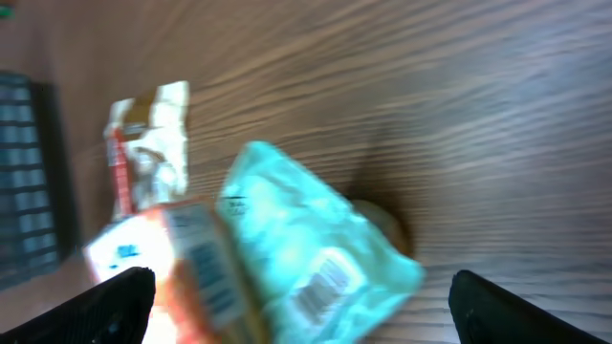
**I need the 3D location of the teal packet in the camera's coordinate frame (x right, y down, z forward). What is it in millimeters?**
(11, 36, 102)

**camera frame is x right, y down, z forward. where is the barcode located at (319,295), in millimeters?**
(6, 43, 105)

